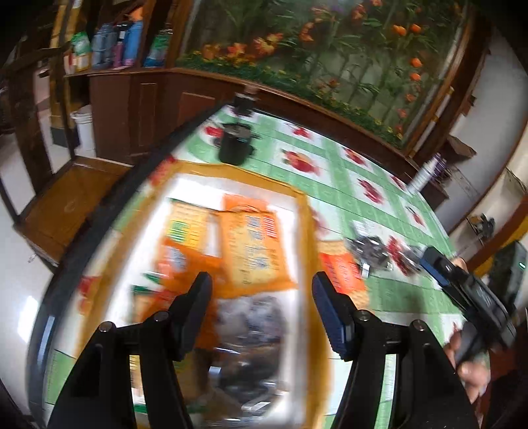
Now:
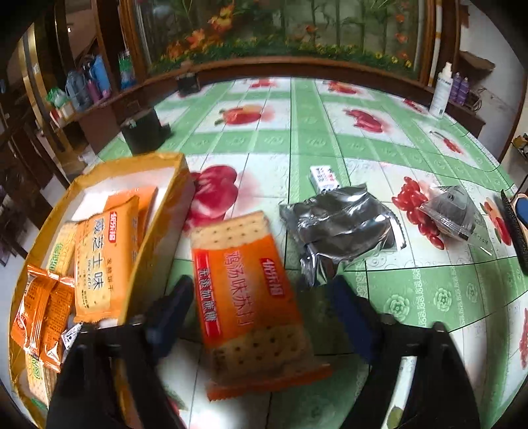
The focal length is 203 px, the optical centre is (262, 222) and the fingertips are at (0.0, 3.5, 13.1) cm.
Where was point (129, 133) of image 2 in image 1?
[229, 143]
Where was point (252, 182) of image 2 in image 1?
[324, 220]
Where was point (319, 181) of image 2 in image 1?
[360, 230]
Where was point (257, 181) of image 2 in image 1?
[326, 220]
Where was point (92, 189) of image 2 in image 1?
[192, 177]
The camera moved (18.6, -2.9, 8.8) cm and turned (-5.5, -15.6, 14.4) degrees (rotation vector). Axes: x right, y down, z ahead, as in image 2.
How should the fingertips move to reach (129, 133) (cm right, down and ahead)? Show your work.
In image 1: (229, 143)
Lens distortion: too large to triangulate
Depth by eye ≈ 21.5 cm
Right of the camera ≈ -18.2 cm
Down from the camera ≈ -12.1 cm
Offset = (right, down, depth) - fingertips = (-18.2, -12.1, 21.5) - (0.0, 3.5, 13.1) = (-18.2, -15.6, 8.4) cm
Between the fingers? no
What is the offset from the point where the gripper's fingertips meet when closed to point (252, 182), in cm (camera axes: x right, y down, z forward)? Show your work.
In image 1: (324, 220)
Lens distortion: small
Without the rotation = (324, 220) rotated by (5.5, 15.6, -14.4) degrees = (387, 174)
Disparity in x = 387 - 252 = 135 px
Pixels from centre = 387 - 262 = 125 px
Depth = (focal length * move right - pixels from centre * move ahead) / disparity = (203 * 18.6 - 125 * 8.8) / 135 = (3775.8 - 1100) / 135 = 2675.8 / 135 = 19.8 cm
Right of the camera = (x - centre x) * depth / focal length = (252 - 262) * 19.8 / 203 = -1.0 cm
Down from the camera = (y - centre y) * depth / focal length = (182 - 222) * 19.8 / 203 = -3.9 cm
Offset = (right, down, depth) - fingertips = (-1.0, -3.9, 19.8) - (0.0, 3.5, 13.1) = (-1.0, -7.4, 6.7) cm
Between the fingers? no
